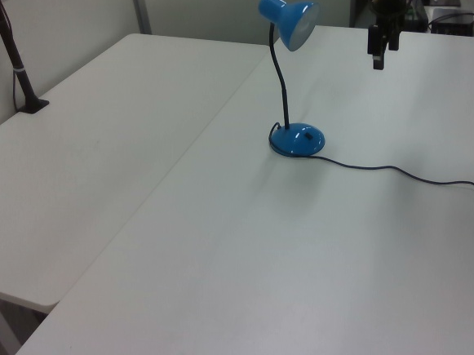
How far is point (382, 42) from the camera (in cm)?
101.8
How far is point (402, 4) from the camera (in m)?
0.984
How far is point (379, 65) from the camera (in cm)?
103.9
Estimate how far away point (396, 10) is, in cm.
98.1
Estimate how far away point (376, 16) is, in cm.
99.6
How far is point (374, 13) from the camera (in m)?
0.996
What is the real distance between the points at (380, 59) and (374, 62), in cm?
1.5
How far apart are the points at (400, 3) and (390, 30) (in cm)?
5.7
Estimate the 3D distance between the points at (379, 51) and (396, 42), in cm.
11.6
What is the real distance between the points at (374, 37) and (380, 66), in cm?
7.5
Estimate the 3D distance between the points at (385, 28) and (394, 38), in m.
0.097
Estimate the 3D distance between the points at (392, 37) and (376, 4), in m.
0.132
